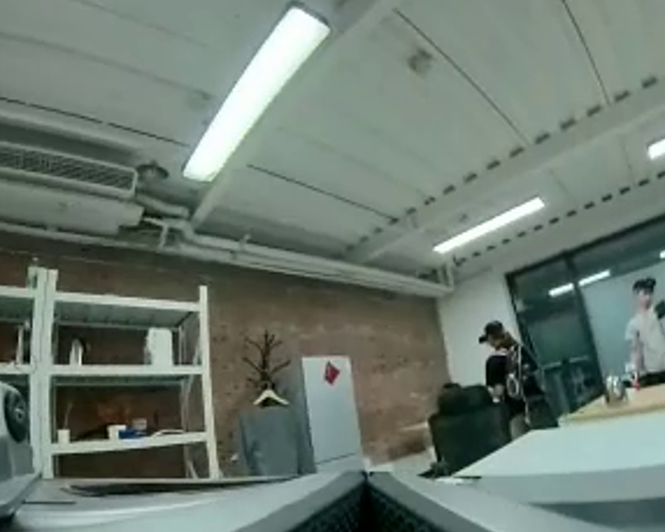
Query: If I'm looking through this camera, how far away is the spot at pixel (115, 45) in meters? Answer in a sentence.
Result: The range from the camera to the spot at pixel (115, 45) is 1.61 m.
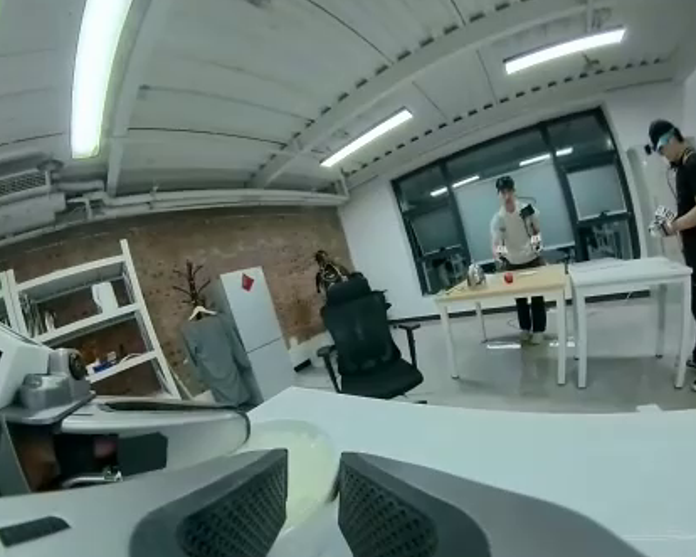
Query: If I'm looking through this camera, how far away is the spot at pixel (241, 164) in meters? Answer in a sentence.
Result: The range from the camera to the spot at pixel (241, 164) is 3.06 m.
